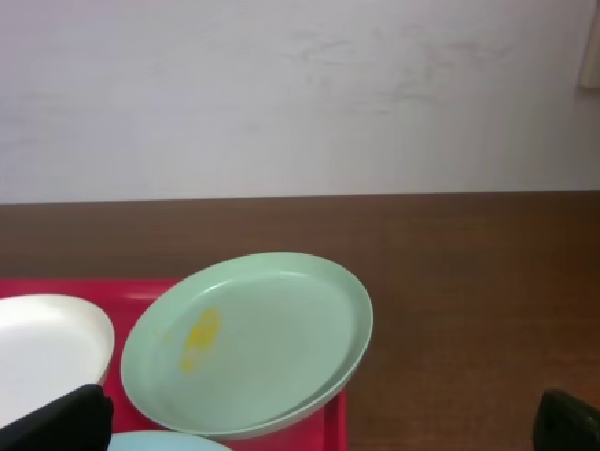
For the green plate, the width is 0.184 meters.
